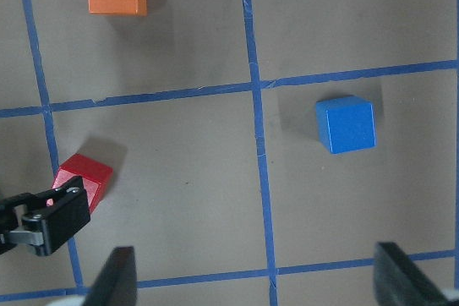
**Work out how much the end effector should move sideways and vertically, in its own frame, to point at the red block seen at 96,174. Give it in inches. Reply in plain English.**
In the gripper frame, pointing the fingers straight at the red block seen at 96,174 calls for a shift of 6.1 in left and 1.7 in down.

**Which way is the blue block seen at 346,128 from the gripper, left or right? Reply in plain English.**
The blue block seen at 346,128 is positioned to the gripper's right.

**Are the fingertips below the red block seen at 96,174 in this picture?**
Yes.

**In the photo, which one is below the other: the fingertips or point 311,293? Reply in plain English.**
Point 311,293 appears below the fingertips in the photo.

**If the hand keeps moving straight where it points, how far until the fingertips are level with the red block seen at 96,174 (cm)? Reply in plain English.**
The forward offset of the red block seen at 96,174 from the gripper's fingertips along the approach axis is 27.6 cm.

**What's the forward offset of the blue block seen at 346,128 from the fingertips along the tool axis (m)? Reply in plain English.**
The blue block seen at 346,128 lies ahead of the gripper tips, along the gripper axis, by 0.256 m.

